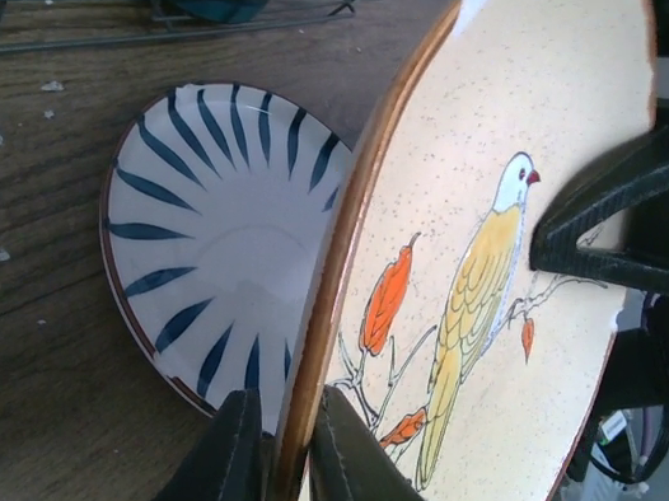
offset to the plate located at 481,246, gripper frame	right by 5.6 centimeters; up by 1.0 centimeters; forward by 5.5 centimeters
